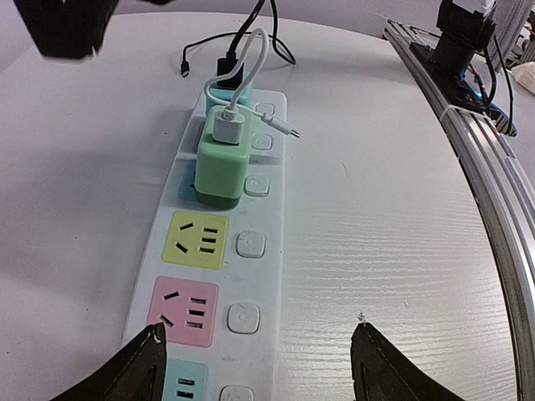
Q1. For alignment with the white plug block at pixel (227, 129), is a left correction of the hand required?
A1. Yes

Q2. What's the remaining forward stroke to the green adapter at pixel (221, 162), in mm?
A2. Roughly 70 mm

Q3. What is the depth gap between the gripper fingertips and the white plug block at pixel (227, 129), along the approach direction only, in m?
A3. Roughly 0.074 m

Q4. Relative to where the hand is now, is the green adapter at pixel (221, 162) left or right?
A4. Left

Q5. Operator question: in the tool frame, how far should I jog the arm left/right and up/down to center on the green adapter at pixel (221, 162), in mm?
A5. 18 mm left, 43 mm up

